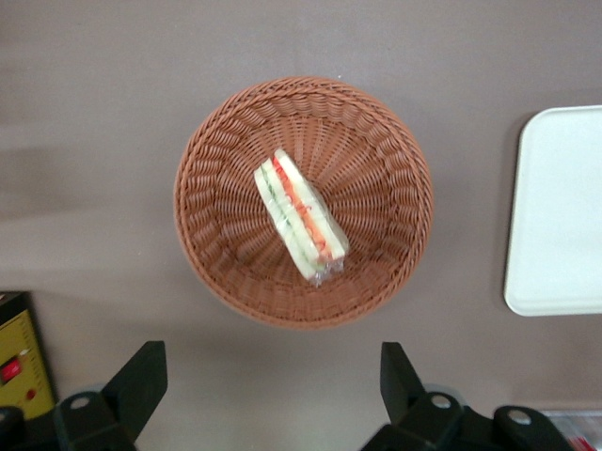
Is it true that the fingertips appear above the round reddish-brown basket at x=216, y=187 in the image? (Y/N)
N
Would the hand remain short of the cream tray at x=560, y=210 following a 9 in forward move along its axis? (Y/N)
Y
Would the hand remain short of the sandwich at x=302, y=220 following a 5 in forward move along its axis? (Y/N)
Y
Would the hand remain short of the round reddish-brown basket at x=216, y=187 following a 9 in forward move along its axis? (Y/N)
Y
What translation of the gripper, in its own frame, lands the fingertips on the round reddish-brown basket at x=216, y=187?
9.3 cm left, then 5.7 cm up, then 30.0 cm forward
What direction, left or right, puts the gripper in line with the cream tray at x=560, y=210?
right
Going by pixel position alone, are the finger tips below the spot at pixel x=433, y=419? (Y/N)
N
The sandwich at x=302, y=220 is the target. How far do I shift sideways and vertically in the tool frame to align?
1.2 cm right, then 2.7 cm up
